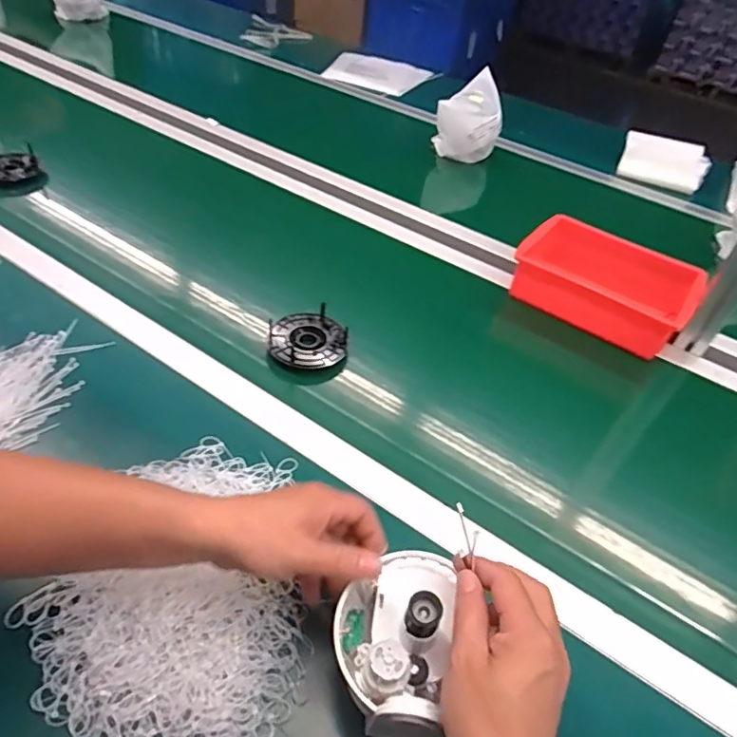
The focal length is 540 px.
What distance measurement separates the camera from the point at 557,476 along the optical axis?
1.040 metres

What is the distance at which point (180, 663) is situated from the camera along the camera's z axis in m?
0.404

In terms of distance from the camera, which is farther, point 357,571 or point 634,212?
point 634,212

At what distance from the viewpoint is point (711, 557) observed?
89.2cm

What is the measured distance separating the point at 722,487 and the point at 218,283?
4.373 feet

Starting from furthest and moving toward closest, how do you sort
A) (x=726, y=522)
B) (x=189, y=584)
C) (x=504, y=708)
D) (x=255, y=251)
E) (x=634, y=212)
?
(x=255, y=251) → (x=634, y=212) → (x=726, y=522) → (x=189, y=584) → (x=504, y=708)

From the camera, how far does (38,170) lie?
0.936 metres

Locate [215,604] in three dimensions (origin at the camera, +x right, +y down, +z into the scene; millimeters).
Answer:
(-122, 188, 433)

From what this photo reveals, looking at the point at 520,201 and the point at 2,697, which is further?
the point at 520,201

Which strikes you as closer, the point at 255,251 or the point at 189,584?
the point at 189,584

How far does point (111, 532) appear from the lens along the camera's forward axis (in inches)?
14.03

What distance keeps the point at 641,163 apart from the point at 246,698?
126.7 centimetres

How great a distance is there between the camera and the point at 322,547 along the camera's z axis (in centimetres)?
38.2

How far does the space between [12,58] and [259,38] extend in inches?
27.22

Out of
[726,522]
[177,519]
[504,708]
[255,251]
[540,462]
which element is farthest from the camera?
[255,251]

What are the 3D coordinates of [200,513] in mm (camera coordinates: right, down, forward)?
(-116, 100, 376)

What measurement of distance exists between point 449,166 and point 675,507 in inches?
32.15

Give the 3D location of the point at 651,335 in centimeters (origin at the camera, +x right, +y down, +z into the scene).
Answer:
(37.8, -4.4, 72.6)

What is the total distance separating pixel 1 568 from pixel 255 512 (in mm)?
168

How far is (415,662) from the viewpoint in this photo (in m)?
0.378

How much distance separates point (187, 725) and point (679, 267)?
82.7cm

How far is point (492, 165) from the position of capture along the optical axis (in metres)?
1.245

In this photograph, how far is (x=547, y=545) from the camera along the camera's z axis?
21.78 inches
